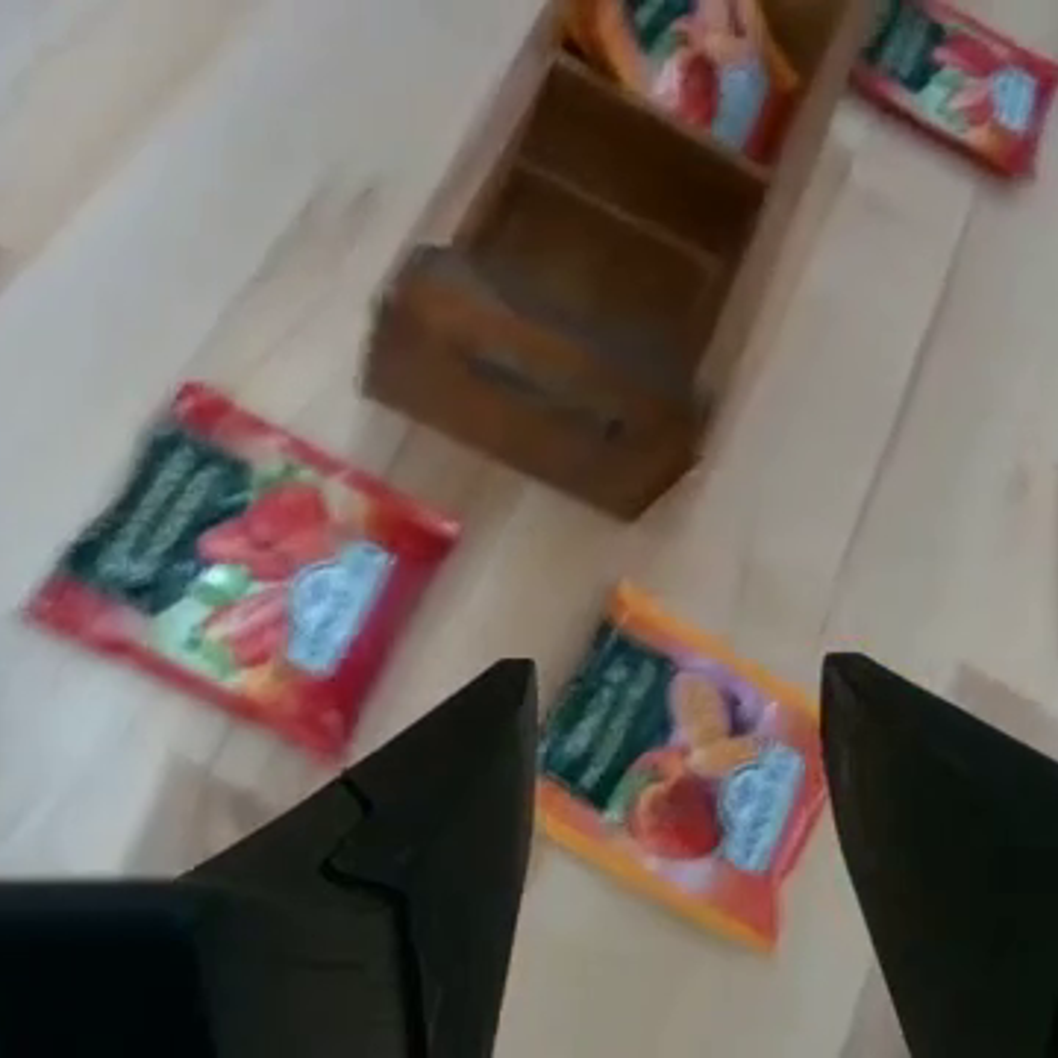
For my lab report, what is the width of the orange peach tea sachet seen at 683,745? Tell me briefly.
It measures about 7 centimeters.

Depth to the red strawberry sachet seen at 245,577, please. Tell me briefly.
That's 22 centimeters.

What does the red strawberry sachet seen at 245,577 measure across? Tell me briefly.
Approximately 7 centimeters.

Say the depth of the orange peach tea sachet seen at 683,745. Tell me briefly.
Depth: 24 centimeters.

